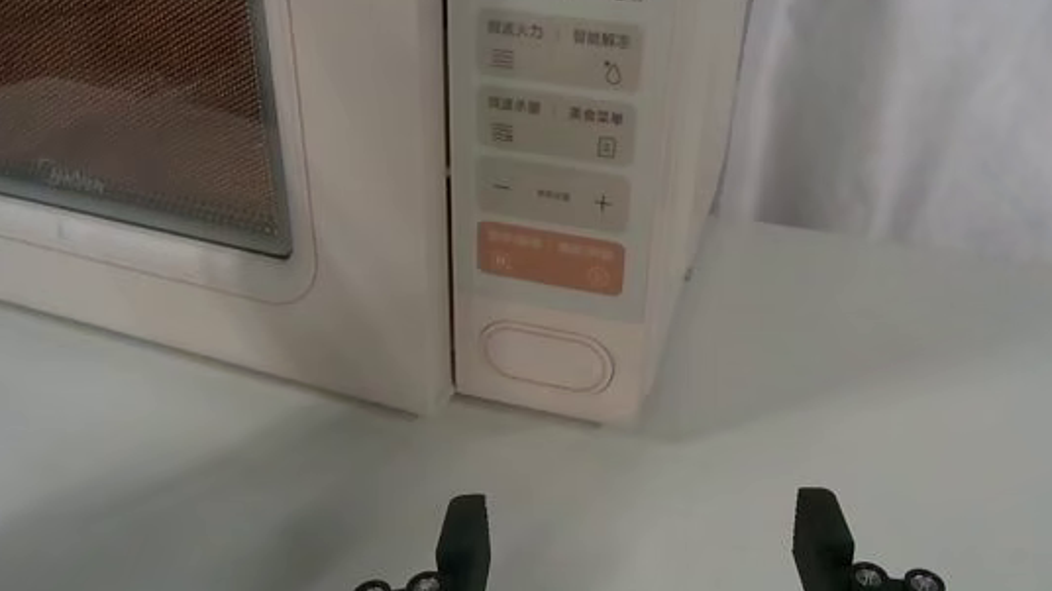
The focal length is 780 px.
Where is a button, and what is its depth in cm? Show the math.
Pixel: (550, 358)
Edge pixels: (482, 346), (613, 370)
Apparent size = sqrt((613 - 482)**2 + (370 - 346)**2) = 133 px
True size ~ 5.6 cm
Distance from the camera = focal length * true size / apparent size = 780 * 5.6 / 133 = 32.8 cm
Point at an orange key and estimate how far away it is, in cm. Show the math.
Pixel: (550, 260)
Edge pixels: (477, 244), (622, 271)
Apparent size = sqrt((622 - 477)**2 + (271 - 244)**2) = 147 px
True size ~ 5.8 cm
Distance from the camera = focal length * true size / apparent size = 780 * 5.8 / 147 = 30.8 cm
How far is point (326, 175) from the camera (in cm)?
30.8
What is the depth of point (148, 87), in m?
0.311
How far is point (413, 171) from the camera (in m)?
0.295
